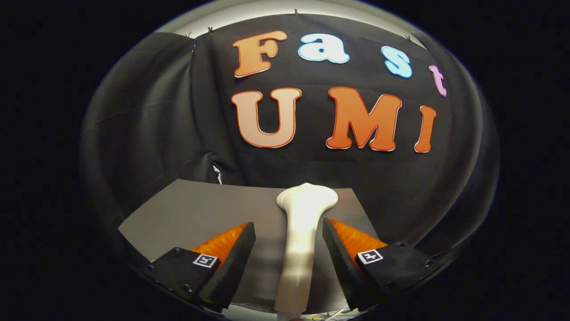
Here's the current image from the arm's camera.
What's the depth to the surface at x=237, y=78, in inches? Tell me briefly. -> The scene depth at the surface at x=237, y=78 is 23.1 in.
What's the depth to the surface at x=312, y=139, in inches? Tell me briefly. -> The scene depth at the surface at x=312, y=139 is 26.1 in.
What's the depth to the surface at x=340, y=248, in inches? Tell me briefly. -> The scene depth at the surface at x=340, y=248 is 3.5 in.
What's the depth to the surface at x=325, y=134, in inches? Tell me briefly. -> The scene depth at the surface at x=325, y=134 is 25.1 in.
